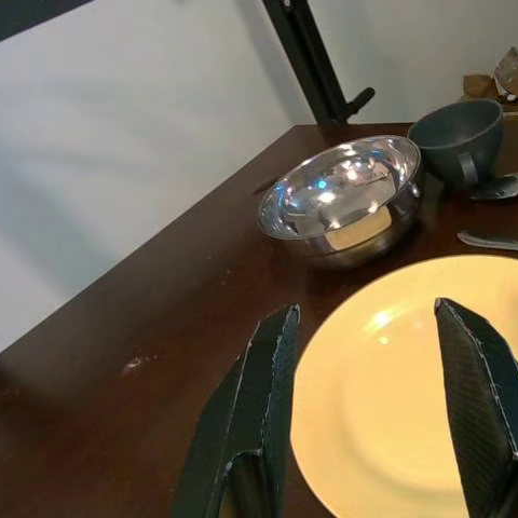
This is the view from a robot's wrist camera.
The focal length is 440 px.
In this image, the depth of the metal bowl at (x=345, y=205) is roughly 44.2 centimeters.
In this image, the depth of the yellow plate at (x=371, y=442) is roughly 26.5 centimeters.
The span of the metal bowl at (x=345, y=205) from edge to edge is 13.9 centimeters.
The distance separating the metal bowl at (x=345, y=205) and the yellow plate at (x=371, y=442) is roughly 24.2 centimeters.
